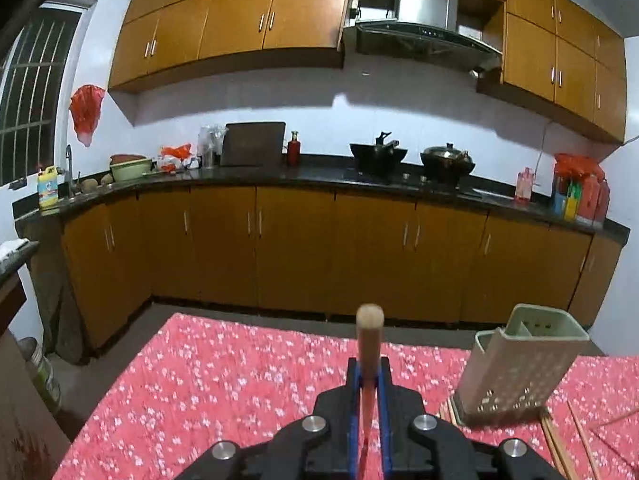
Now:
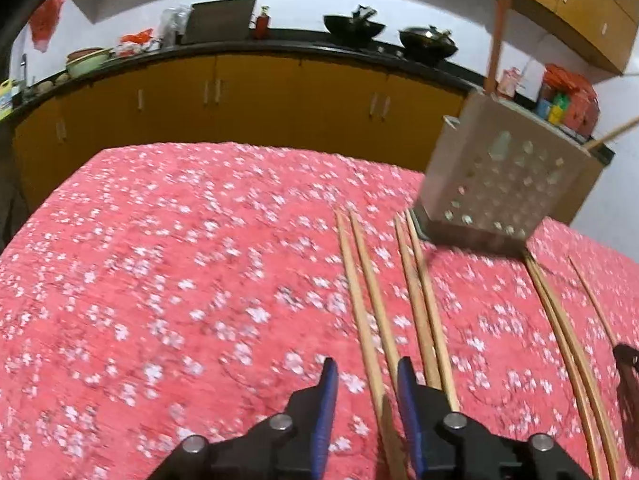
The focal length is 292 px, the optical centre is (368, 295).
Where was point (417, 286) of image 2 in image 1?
hidden
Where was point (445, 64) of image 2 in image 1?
[464, 179]
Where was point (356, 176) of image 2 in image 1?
[407, 368]
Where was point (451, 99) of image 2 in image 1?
[475, 220]
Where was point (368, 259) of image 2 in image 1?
hidden
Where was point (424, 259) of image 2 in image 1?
hidden
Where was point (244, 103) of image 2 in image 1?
[285, 236]
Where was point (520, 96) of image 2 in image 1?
[536, 194]
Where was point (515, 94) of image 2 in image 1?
[532, 194]
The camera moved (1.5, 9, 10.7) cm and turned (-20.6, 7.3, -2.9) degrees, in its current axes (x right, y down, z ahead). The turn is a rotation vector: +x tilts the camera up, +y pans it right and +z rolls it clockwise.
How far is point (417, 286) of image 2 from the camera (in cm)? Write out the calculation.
Same point in image 1: hidden, so can't triangulate
Estimated depth ~ 21.2 cm
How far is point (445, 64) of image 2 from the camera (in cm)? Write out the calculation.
Same point in image 1: (464, 179)
Lens distortion: too large to triangulate
Estimated depth ~ 132.7 cm
